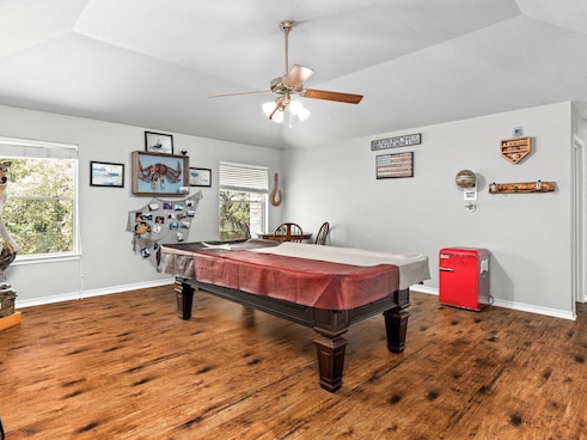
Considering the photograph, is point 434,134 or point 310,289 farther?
point 434,134

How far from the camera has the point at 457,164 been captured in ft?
15.8

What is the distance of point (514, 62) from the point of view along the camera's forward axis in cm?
371

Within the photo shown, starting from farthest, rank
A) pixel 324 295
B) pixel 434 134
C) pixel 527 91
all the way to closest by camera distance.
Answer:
1. pixel 434 134
2. pixel 527 91
3. pixel 324 295

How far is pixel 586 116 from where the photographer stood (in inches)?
181

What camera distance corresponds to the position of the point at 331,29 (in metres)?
3.23

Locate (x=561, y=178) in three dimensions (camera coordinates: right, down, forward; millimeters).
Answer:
(2867, -451, 4098)

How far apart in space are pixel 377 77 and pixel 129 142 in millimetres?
3424

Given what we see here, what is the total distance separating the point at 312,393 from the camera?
2.31m

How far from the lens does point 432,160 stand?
198 inches

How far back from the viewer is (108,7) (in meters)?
2.73

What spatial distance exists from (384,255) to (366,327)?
38.7 inches

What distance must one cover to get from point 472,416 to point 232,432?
1.35 m

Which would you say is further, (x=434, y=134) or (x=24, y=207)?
(x=434, y=134)

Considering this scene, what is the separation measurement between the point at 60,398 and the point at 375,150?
4903 millimetres

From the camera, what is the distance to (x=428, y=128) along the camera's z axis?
503 cm

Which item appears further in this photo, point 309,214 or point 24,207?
point 309,214

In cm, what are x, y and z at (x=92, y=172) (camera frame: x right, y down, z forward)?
(-267, -63, 449)

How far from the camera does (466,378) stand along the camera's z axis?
2593mm

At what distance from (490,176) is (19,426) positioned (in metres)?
5.02

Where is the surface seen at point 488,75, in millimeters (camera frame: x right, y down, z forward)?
(2062, -1543, 3957)

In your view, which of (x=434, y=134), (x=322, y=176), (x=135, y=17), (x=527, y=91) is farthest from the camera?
(x=322, y=176)

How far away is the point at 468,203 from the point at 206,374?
3.83m
